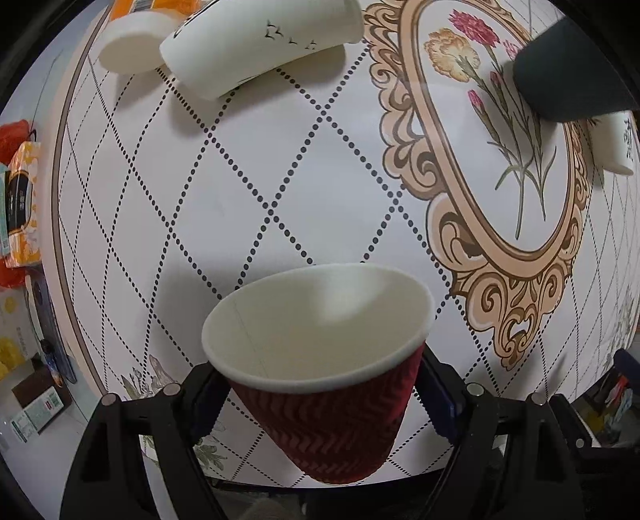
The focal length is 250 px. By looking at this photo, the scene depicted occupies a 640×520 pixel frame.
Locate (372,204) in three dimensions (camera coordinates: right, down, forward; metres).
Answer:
(0.027, -0.035, 0.123)

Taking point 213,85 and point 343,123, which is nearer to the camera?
point 213,85

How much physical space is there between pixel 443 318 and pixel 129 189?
22.4cm

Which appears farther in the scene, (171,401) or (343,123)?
(343,123)

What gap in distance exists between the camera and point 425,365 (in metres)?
0.084

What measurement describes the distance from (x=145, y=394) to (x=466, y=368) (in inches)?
10.61

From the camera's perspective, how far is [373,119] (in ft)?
0.369

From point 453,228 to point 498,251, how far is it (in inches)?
1.50

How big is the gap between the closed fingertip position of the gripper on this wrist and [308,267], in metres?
0.037

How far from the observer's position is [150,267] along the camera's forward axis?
135 mm

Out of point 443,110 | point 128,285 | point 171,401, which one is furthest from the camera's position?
point 128,285

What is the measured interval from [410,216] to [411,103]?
6.8 cm

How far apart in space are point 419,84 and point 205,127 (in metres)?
0.129

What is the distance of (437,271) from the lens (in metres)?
0.129

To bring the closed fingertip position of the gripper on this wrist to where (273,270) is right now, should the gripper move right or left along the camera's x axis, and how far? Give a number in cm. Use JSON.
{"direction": "left", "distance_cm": 2.6}

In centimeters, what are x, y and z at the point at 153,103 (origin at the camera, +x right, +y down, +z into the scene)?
(-11.7, -11.6, 11.0)

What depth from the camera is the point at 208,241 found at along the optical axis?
0.130 meters

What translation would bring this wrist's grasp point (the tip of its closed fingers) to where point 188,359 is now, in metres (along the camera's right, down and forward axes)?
(-0.094, 0.028, 0.017)

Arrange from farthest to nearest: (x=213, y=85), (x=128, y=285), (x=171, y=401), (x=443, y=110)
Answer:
(x=128, y=285) > (x=443, y=110) > (x=213, y=85) > (x=171, y=401)

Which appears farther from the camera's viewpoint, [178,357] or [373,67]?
[178,357]

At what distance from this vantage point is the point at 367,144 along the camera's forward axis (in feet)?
0.381

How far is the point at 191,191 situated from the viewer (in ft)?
0.406

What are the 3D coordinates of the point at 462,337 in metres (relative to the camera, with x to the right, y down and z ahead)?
(0.092, 0.043, 0.138)

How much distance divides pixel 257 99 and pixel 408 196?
0.333ft

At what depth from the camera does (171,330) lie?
0.471 feet

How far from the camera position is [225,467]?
17.7 centimetres

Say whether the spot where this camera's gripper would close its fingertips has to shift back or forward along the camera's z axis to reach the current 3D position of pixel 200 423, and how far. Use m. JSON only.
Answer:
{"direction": "back", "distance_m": 0.067}
